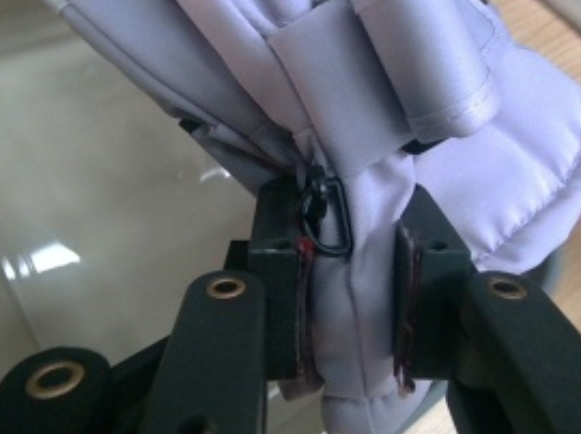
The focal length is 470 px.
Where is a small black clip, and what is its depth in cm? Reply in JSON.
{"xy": [321, 192], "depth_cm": 8.6}
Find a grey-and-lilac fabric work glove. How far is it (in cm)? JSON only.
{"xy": [323, 50], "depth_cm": 8.0}
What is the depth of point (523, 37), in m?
0.367
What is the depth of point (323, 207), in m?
0.086
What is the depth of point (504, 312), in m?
0.066
